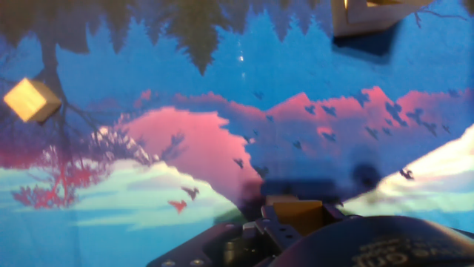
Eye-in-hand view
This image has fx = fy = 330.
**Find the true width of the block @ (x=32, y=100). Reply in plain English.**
Around 4.2 centimetres, I'd say.

